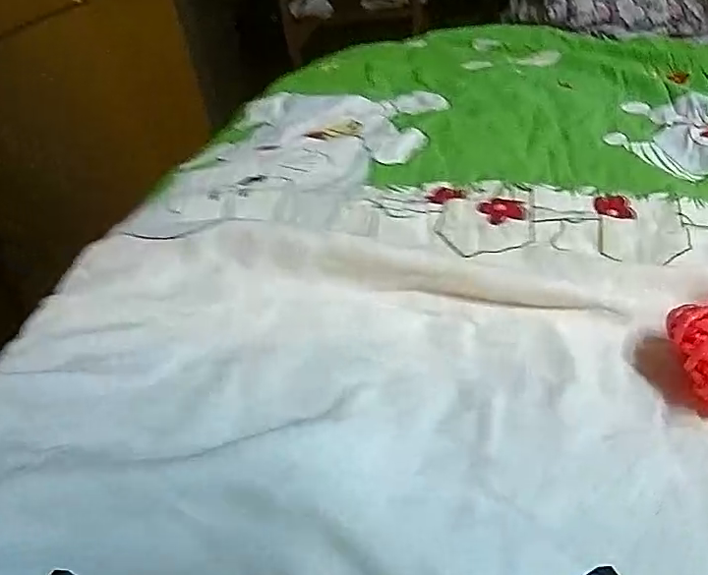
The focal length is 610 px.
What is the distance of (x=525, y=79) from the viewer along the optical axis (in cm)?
54.5

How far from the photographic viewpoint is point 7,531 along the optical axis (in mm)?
209

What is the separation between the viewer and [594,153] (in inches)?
15.69

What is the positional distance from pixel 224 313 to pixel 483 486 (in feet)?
0.536

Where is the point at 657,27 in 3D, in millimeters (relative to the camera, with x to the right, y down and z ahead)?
(946, -873, 1632)

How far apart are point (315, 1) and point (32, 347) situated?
1.676 meters

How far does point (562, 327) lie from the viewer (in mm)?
261

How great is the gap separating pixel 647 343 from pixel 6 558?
28.8 cm

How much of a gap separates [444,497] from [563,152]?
0.291 metres

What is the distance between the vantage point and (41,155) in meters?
0.874

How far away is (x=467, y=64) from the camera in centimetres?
60.2

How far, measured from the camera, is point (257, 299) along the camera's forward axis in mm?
310

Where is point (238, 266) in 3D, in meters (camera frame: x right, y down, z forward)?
(-0.063, -0.012, 0.332)

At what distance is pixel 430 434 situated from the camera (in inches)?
8.83

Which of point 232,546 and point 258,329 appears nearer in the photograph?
point 232,546

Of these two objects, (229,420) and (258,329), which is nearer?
(229,420)

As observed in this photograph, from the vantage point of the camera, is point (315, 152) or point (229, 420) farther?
point (315, 152)
